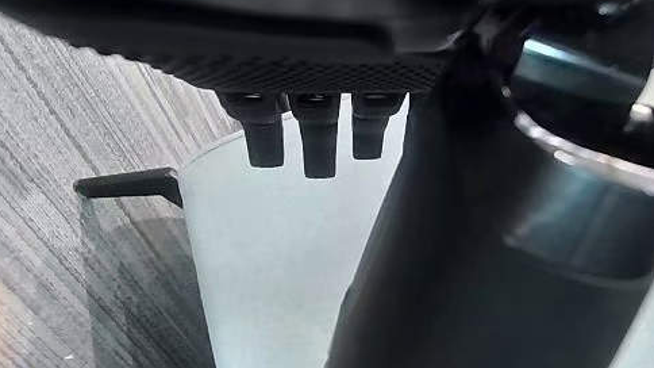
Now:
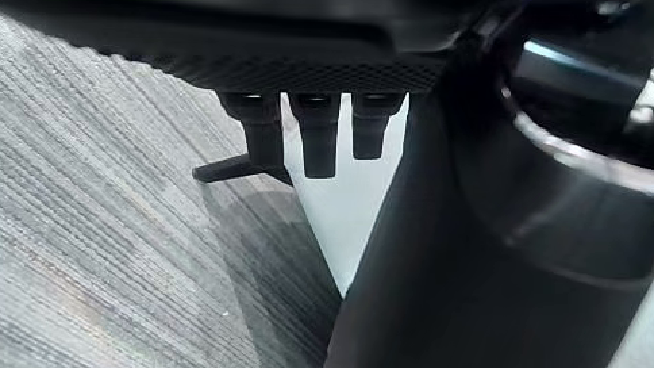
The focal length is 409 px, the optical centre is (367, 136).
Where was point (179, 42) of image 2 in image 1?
on the gripper
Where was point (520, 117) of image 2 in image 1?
on the gripper
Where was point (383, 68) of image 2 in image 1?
on the gripper
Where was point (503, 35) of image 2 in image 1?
on the gripper
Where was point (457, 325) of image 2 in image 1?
on the gripper
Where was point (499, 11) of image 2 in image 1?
on the gripper
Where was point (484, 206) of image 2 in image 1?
on the gripper
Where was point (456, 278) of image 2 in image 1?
on the gripper
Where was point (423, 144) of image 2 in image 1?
on the gripper
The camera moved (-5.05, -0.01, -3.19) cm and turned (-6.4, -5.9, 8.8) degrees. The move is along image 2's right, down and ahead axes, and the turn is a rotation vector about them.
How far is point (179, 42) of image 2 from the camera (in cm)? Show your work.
Same point in image 1: it moves with the camera, so can't triangulate
Depth ≈ 6.6 cm
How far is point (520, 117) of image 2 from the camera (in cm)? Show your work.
Same point in image 1: it moves with the camera, so can't triangulate
Depth ≈ 5.4 cm
